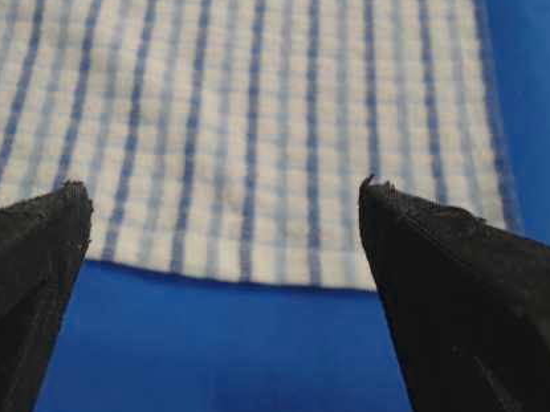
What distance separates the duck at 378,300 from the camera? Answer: can't see any duck
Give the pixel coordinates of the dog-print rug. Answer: dog-print rug not visible
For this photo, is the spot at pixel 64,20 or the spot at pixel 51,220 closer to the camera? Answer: the spot at pixel 51,220
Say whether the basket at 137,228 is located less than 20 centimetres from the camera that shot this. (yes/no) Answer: can't see any basket
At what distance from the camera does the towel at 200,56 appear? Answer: 38.3 centimetres
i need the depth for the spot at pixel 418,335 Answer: 13.8 centimetres
